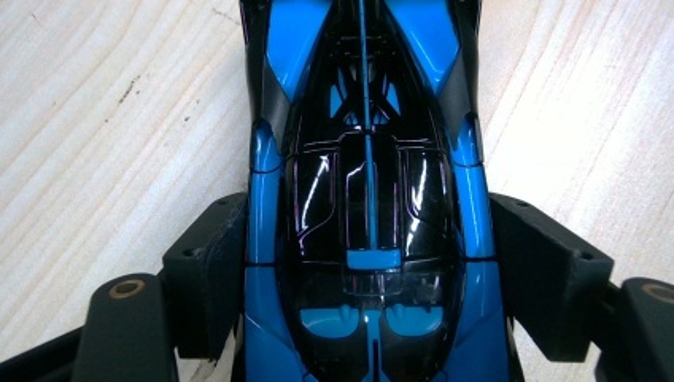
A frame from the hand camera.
How far from the camera would you say the surface at (485, 194) is, in m?
=> Roughly 0.08m from the viewpoint.
Q: distance between the surface at (64, 148) and the surface at (601, 145), in m?
=> Straight line: 0.19m.
I want to know how far the surface at (568, 239) is from the camera. Give it in m.
=> 0.07m, roughly.
dist the surface at (568, 239) to the surface at (528, 56), in m?
=> It comes to 0.09m.
Tell me the distance between the camera and the surface at (64, 148). Give it in m.
=> About 0.13m.
Which is nearer to us in this shot, the surface at (601, 145) or the surface at (339, 365)?
=> It's the surface at (339, 365).
